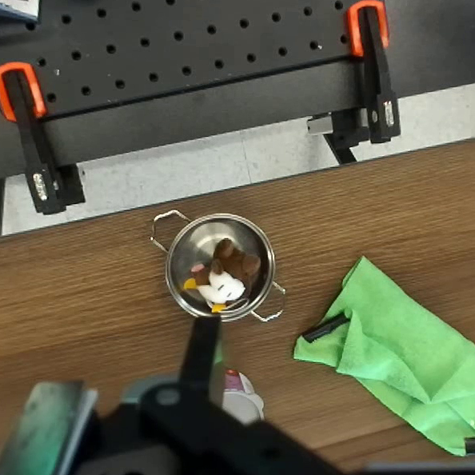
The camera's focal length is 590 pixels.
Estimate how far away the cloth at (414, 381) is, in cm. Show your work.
Real size ≈ 10.9 cm
Endpoints: (392, 412), (454, 329)
Size in pixels = √((454 - 392)² + (412 - 329)²) = 104 px
Distance = focal length × real size / size in pixels = 590 × 10.9 / 104 = 61.8 cm
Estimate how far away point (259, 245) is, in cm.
56.3
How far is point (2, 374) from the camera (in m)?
0.552
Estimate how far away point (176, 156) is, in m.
1.295
